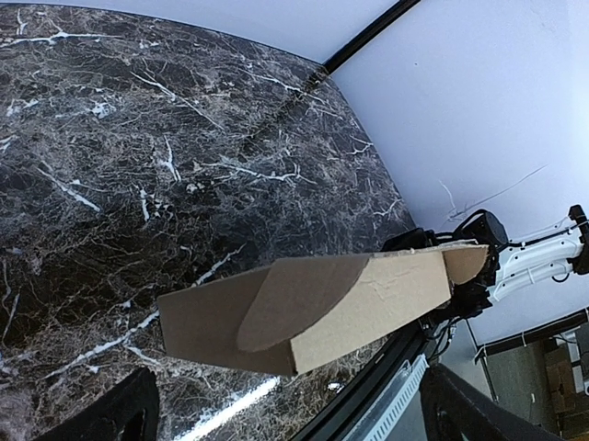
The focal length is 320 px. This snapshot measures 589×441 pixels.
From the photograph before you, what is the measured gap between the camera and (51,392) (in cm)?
18.6

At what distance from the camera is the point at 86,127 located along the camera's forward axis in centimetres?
31.0

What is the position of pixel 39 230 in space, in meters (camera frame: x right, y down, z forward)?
(-0.235, 0.008, 0.236)

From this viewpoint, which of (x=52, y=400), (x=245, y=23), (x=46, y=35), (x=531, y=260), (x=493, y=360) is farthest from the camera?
(x=493, y=360)

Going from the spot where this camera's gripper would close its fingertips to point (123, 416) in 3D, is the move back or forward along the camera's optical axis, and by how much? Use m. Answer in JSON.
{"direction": "back", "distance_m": 0.027}

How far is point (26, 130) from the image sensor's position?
0.833ft

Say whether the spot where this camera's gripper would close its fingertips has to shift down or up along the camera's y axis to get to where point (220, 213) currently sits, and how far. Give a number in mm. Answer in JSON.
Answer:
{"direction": "up", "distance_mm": 65}

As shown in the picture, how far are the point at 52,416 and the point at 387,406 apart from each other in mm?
462

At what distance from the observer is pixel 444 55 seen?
0.72 meters

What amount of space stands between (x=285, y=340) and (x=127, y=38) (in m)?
0.51

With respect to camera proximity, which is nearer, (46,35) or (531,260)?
(46,35)

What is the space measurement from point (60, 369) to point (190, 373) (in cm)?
12.8

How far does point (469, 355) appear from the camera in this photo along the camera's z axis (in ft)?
2.40

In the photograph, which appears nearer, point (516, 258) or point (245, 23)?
point (516, 258)

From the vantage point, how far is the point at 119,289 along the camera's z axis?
10.69 inches

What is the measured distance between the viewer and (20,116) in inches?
9.96

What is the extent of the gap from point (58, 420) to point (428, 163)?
0.93 meters

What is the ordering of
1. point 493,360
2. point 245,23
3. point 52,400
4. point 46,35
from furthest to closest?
point 493,360, point 245,23, point 46,35, point 52,400

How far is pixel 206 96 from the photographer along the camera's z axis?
47.2 centimetres

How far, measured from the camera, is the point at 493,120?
0.68 metres

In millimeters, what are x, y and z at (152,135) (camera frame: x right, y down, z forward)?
(-173, -111, 371)

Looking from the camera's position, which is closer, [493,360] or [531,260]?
[531,260]

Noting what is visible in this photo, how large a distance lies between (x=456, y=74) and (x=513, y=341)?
769mm

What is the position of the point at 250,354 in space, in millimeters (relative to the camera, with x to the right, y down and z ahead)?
(-21, 76, 170)

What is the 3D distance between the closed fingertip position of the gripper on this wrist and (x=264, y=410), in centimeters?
27.1

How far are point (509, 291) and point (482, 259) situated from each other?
0.961ft

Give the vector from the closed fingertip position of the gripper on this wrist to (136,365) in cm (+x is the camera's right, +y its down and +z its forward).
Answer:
(-14.2, 7.9, 15.8)
